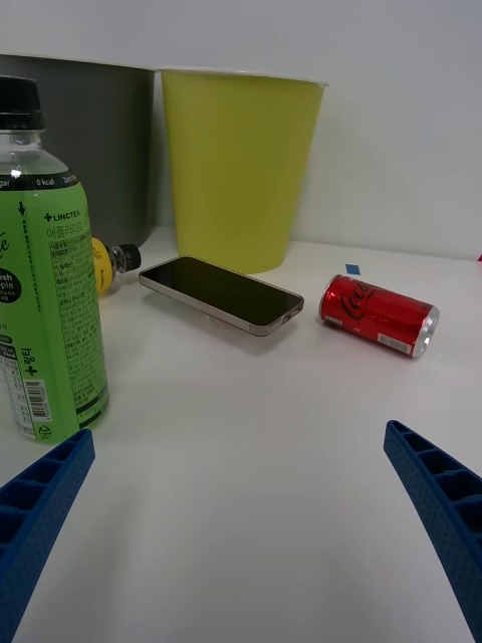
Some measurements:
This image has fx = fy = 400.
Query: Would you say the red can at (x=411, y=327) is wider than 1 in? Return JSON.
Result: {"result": true}
